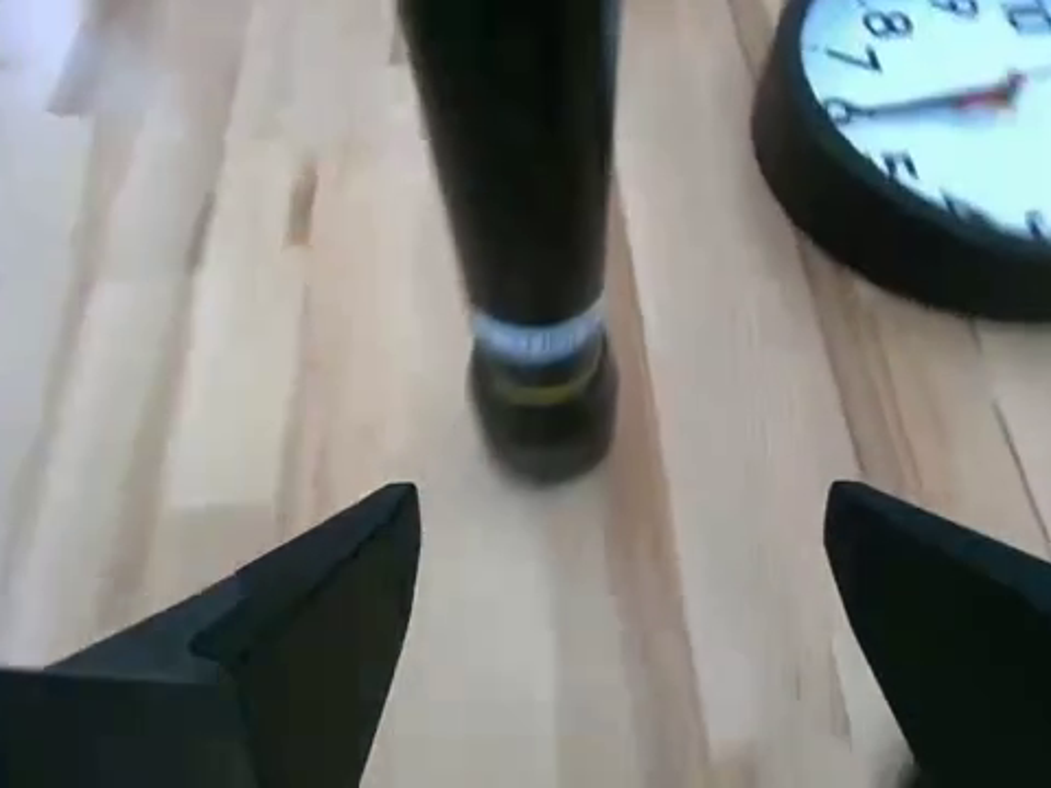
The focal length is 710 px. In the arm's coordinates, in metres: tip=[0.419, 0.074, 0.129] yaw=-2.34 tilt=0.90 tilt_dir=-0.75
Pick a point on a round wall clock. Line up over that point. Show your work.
Round wall clock: at (1014, 156)
Where the gripper would land: (607, 670)
Error right in the picture ≈ 0.176 m
Error up in the picture ≈ 0.198 m
Picture right, in the arm's axes = (cos(yaw), sin(yaw)) = (cos(-2.34), sin(-2.34)) = (-0.696, -0.718)
Picture up, in the arm's axes = (-sin(yaw), cos(yaw)) = (0.718, -0.696)
Move = error right · picture right + error up · picture up = 0.176 · (-0.696, -0.718) + 0.198 · (0.718, -0.696) = (0.020, -0.264) m
Target = tip + move = (0.419, 0.074) + (0.020, -0.264) = (0.439, -0.190) m
Length of the move = √(0.020² + (-0.264)²) = 0.265 m
Already lined up (within 0.02 m)? 0.265 ≥ 0.02, so no
